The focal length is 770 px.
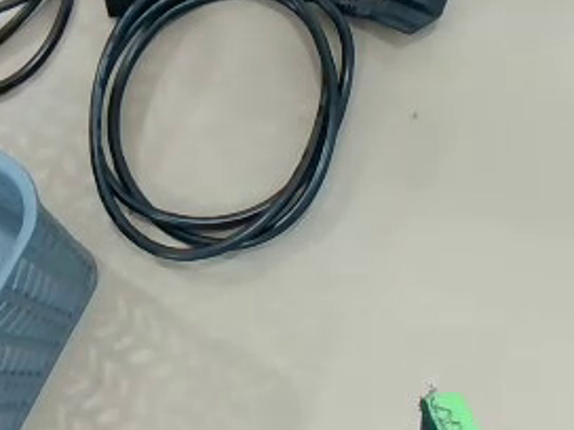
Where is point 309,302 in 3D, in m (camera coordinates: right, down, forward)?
(0.012, 0.044, 0.385)

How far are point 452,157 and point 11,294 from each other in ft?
0.78

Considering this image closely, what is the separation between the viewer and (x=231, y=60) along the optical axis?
1.364 feet

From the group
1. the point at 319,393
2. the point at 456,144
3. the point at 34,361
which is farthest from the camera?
the point at 456,144

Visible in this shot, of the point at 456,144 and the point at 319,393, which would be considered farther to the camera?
the point at 456,144

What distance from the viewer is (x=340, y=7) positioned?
1.343 feet

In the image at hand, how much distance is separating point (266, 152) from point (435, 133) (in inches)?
3.59

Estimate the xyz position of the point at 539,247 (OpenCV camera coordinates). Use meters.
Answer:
(0.133, 0.017, 0.389)

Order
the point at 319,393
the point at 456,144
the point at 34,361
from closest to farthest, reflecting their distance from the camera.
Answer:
the point at 34,361 → the point at 319,393 → the point at 456,144

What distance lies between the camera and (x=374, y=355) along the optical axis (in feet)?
1.24

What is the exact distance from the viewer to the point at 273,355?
1.245 ft

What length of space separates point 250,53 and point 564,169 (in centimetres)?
18.4

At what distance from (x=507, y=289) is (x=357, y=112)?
123mm

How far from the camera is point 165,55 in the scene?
41.7 centimetres

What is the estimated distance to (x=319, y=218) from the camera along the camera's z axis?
1.296 feet

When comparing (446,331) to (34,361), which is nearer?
(34,361)

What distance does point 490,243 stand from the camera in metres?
0.39

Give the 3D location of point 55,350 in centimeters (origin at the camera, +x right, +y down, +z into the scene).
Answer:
(-11.6, 7.0, 37.0)

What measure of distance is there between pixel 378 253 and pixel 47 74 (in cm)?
21.1

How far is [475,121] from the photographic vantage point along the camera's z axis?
1.328ft

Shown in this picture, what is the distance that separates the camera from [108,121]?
402mm

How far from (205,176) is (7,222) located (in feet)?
0.36

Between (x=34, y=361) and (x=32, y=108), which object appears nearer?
(x=34, y=361)
